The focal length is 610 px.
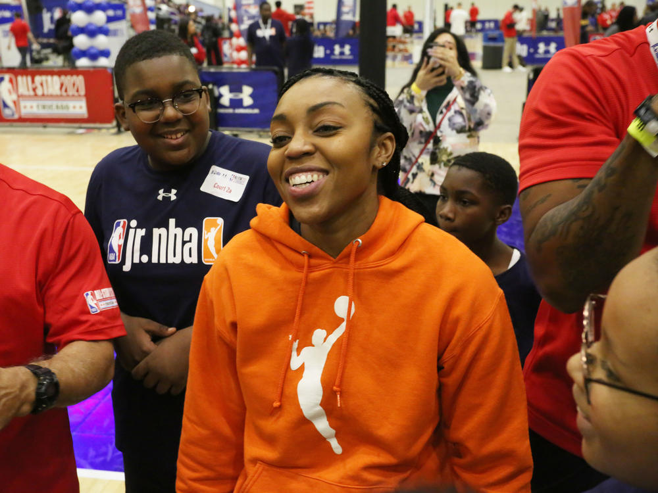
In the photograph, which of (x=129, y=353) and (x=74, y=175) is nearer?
(x=129, y=353)

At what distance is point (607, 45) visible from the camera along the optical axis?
4.08 feet

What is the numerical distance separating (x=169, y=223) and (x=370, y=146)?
73 centimetres

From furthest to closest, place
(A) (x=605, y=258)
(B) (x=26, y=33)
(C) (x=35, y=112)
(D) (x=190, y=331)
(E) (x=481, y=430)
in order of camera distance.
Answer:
(B) (x=26, y=33) → (C) (x=35, y=112) → (D) (x=190, y=331) → (E) (x=481, y=430) → (A) (x=605, y=258)

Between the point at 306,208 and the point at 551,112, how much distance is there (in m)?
0.54

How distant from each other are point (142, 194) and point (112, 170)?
155mm

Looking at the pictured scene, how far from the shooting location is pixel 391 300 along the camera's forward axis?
1.32m

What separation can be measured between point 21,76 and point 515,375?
38.0 ft

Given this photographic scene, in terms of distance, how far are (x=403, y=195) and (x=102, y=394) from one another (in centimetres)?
253

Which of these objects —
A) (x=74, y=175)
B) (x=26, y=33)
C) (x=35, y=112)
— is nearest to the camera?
(x=74, y=175)

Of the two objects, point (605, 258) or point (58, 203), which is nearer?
point (605, 258)

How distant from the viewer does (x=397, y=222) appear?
4.59 feet

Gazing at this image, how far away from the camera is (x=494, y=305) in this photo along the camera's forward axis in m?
1.28

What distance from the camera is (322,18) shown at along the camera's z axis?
110 feet

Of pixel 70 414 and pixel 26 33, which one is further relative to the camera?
pixel 26 33

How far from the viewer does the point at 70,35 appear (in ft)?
54.1

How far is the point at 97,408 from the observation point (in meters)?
3.36

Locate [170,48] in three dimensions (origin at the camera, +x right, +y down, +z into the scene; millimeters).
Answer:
(-468, -585, 1812)

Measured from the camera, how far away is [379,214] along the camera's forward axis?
1411mm

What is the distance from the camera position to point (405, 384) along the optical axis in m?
1.28

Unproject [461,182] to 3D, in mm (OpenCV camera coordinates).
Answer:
(595, -288, 2748)

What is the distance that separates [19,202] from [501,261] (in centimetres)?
179

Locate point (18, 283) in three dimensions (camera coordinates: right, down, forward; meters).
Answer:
(-0.72, 0.09, 1.41)
